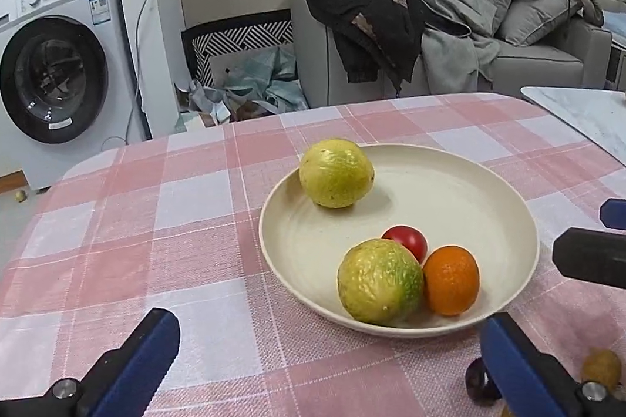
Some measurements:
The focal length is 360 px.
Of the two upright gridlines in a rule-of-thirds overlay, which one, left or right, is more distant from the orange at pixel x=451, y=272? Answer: left
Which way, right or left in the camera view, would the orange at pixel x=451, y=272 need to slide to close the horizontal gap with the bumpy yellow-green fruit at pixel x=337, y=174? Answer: left
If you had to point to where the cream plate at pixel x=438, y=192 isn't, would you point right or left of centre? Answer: left
